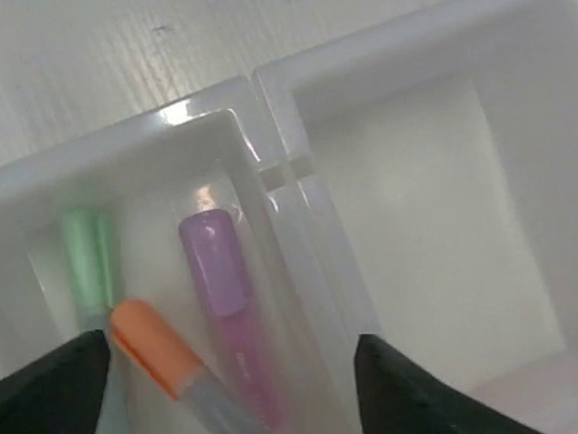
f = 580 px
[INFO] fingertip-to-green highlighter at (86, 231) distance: 0.12 m
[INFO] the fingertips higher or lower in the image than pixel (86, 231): Lower
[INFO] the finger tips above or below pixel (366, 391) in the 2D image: Above
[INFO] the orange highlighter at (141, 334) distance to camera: 0.24 m
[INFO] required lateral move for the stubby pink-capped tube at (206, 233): Left
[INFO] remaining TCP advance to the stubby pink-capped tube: 0.09 m
